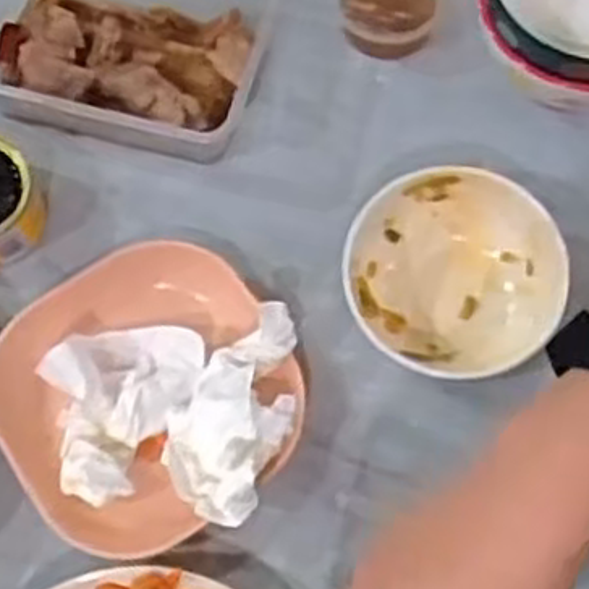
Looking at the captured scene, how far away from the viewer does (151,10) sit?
0.67m

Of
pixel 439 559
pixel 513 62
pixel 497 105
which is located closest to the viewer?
pixel 439 559

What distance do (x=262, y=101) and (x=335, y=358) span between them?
0.519 ft

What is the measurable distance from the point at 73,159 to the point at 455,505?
33.9cm

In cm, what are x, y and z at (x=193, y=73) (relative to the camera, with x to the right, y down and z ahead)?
(-5.9, -12.9, 65.6)

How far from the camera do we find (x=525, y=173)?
636 millimetres

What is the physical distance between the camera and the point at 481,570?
39.2 cm

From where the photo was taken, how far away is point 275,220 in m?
0.63

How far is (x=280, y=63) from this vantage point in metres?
0.66

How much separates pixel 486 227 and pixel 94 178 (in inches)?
8.71

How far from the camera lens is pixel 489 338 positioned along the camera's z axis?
1.951 ft

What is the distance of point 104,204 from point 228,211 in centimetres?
7.1

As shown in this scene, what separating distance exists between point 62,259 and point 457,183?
220mm

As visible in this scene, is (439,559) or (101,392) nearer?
(439,559)

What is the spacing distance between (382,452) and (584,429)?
206 millimetres

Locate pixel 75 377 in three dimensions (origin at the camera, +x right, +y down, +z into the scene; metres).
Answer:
(-0.106, 0.040, 0.558)

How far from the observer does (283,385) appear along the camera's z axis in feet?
1.90

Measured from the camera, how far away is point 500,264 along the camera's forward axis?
0.60 metres

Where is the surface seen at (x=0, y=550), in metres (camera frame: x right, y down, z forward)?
(-0.144, 0.125, 0.569)

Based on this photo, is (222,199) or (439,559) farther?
(222,199)

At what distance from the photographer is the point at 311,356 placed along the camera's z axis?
59.5cm

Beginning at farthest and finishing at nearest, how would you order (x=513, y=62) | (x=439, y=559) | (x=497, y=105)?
(x=497, y=105) > (x=513, y=62) > (x=439, y=559)

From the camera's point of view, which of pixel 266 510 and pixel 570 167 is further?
pixel 570 167
